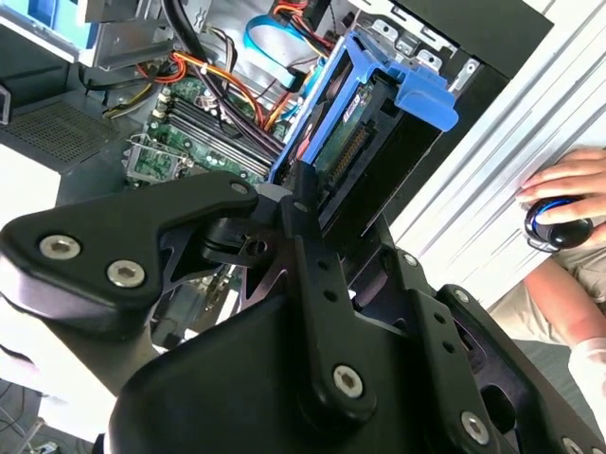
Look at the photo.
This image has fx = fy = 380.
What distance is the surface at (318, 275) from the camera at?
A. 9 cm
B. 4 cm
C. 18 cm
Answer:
A.
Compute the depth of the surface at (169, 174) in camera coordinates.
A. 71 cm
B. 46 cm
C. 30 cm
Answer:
B.
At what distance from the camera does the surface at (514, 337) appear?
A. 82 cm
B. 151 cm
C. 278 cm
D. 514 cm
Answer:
A.
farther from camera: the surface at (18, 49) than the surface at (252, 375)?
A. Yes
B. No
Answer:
A.
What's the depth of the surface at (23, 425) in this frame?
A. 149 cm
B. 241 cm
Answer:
B.
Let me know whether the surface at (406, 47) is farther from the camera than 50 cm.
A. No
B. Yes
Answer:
A.
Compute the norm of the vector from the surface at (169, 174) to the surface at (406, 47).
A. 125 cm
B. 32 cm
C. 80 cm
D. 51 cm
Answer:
B.
